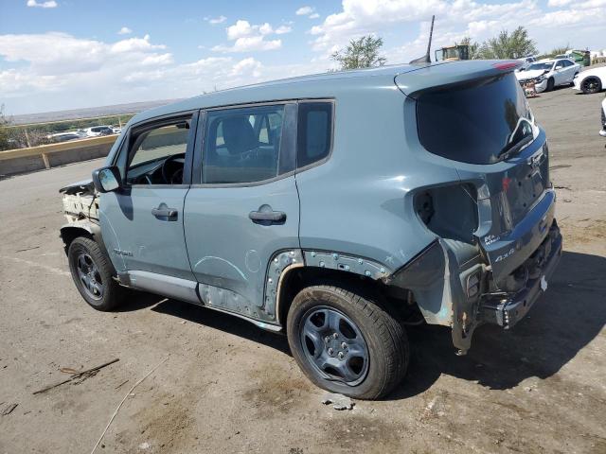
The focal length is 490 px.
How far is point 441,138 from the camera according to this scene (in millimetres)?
2691

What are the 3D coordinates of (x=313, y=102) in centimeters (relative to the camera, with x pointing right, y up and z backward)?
(7, 77, -301)

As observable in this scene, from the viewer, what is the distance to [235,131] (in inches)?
136

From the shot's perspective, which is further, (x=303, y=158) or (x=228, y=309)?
(x=228, y=309)

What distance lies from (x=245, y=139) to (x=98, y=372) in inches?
85.9

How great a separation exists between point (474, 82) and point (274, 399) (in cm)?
234

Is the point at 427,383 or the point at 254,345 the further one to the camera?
the point at 254,345

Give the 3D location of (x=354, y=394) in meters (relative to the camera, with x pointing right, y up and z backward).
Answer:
(0.32, -1.05, -3.06)

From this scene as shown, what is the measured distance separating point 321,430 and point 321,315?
68 cm

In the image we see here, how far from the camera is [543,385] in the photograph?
2984mm

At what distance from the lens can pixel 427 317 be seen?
2.70 metres

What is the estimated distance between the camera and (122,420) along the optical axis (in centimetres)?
321

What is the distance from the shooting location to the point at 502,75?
3080 millimetres

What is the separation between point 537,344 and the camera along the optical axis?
342 centimetres

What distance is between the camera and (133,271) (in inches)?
171

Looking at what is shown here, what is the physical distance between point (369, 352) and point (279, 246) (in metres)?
0.84

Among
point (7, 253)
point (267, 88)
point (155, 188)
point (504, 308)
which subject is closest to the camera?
point (504, 308)

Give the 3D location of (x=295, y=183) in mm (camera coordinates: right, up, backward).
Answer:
(-43, 269, -2992)

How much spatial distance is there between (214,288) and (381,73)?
1.94 metres

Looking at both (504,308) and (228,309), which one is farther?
(228,309)

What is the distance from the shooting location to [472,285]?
266 centimetres

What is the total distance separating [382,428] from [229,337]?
1.75 metres

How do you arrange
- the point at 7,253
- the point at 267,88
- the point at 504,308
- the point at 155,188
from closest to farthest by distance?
the point at 504,308 → the point at 267,88 → the point at 155,188 → the point at 7,253
